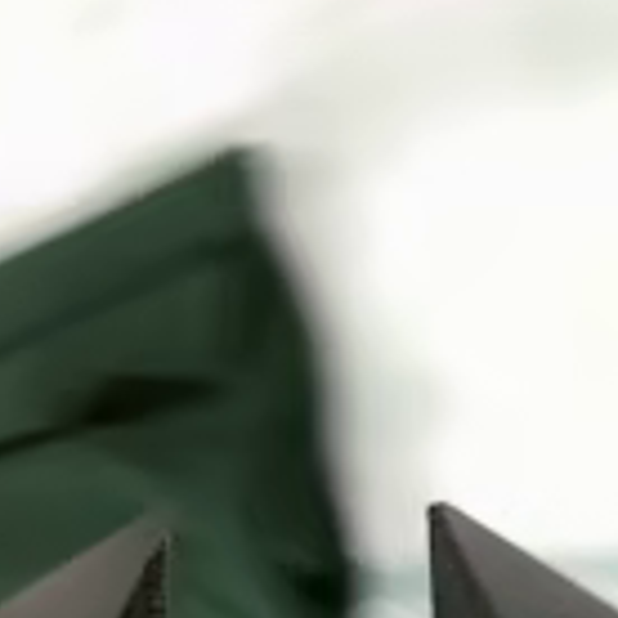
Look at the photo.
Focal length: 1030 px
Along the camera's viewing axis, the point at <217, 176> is 33.1 cm out.
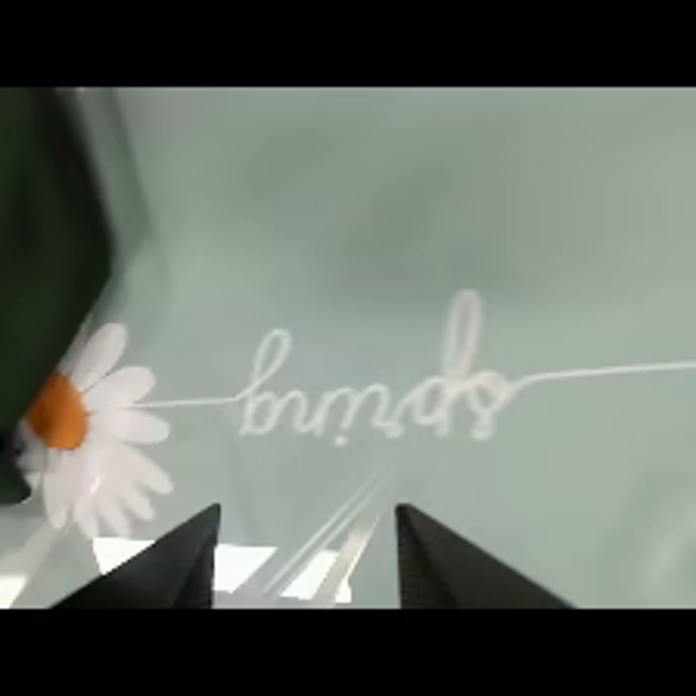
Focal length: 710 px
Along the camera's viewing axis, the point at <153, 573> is 14.6 cm out.
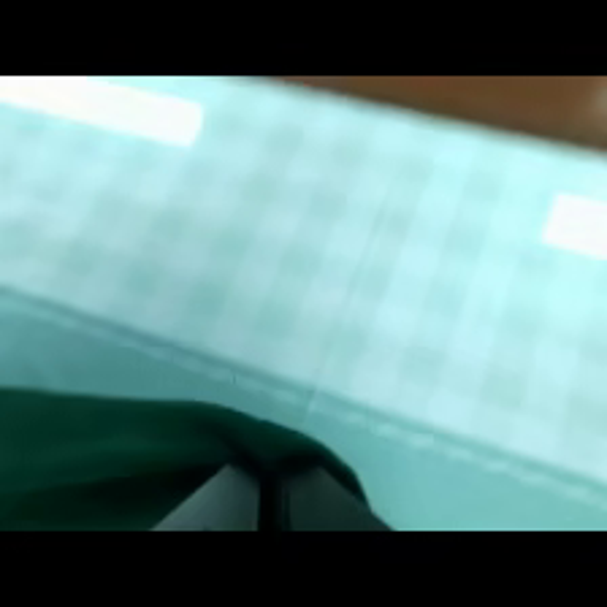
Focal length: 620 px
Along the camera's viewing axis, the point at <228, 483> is 15.7 cm out.
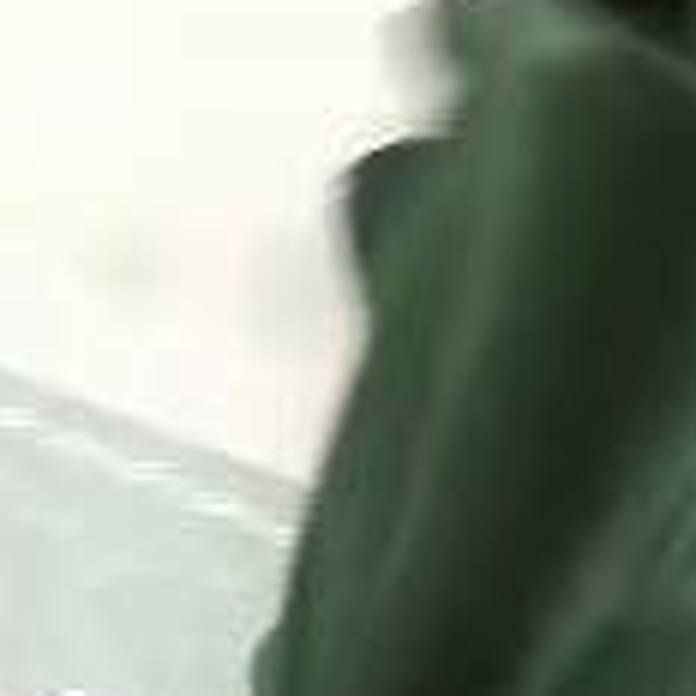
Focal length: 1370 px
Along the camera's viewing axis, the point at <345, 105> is 46.7 cm out.
